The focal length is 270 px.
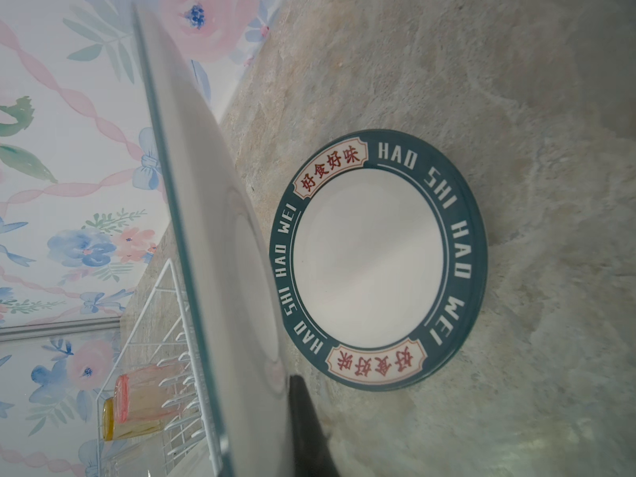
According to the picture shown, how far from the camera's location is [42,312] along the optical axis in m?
0.67

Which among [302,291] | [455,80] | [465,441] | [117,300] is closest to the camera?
[465,441]

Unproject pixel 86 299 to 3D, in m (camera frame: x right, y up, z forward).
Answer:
(-0.701, -0.172, 0.712)

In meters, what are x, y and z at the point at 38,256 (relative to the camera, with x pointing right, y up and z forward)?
(-0.640, -0.038, 0.523)

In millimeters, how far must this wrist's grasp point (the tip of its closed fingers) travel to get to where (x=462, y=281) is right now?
142

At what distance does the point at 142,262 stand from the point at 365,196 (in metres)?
0.71

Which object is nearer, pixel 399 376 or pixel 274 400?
pixel 274 400

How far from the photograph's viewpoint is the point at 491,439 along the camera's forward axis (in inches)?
7.33

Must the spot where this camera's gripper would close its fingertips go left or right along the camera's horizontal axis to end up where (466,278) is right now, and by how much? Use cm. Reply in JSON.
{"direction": "right", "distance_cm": 10.6}

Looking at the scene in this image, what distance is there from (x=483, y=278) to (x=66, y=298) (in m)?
0.97

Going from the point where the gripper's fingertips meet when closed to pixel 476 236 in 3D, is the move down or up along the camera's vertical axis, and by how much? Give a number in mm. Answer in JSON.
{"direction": "up", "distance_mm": 51}

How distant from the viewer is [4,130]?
33.2 centimetres

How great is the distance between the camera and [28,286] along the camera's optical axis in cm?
57.4

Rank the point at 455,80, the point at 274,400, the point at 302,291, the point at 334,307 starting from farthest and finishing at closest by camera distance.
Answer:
1. the point at 302,291
2. the point at 334,307
3. the point at 455,80
4. the point at 274,400

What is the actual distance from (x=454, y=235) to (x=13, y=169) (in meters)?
0.64

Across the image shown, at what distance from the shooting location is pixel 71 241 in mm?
533

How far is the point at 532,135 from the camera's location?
185 mm

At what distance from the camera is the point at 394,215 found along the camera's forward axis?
0.746 ft

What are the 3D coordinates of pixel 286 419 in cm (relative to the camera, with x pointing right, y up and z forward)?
(-0.9, -4.4, 6.9)

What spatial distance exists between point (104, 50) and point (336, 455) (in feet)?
1.76

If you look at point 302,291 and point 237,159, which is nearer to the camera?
point 302,291

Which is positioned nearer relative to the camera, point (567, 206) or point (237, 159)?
point (567, 206)

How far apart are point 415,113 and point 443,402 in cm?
20.6

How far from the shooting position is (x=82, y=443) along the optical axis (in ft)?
2.17

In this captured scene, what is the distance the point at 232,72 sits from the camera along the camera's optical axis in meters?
0.43

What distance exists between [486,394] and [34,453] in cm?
102.5

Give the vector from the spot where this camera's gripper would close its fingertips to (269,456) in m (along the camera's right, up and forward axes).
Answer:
(0.005, 0.006, -0.036)
